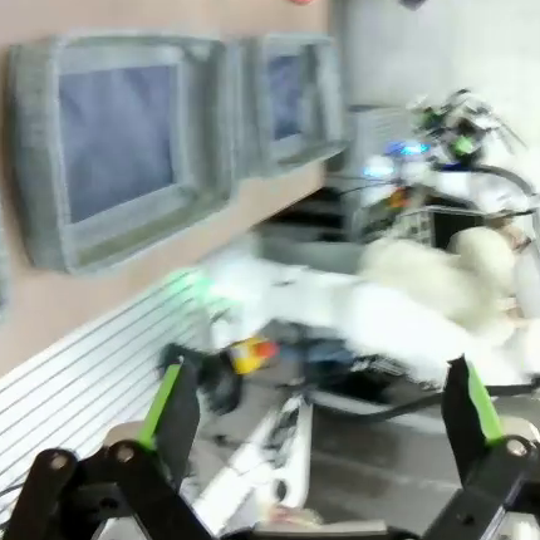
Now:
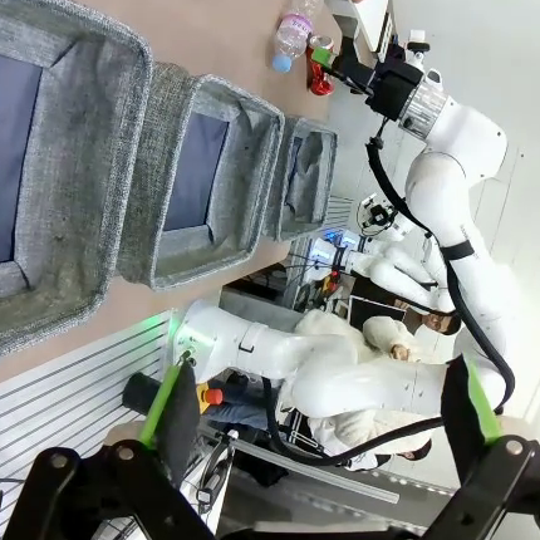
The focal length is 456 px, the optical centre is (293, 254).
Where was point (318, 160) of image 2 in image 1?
[319, 74]
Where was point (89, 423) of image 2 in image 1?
[128, 404]
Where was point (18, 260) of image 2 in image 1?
out of view
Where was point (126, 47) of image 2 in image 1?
out of view
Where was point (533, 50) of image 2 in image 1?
out of view
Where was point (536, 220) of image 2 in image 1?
out of view
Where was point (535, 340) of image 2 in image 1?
out of view
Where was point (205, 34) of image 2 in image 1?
out of view
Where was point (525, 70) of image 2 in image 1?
out of view
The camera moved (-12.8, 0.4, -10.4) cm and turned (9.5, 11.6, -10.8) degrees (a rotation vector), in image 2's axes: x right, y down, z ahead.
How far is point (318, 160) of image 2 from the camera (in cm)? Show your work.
Same point in image 1: (319, 74)
Lens distortion: too large to triangulate
Estimated depth ≈ 96.7 cm
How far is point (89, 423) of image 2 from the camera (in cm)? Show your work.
Same point in image 1: (128, 404)
Lens distortion: too large to triangulate
Estimated depth ≈ 73.9 cm
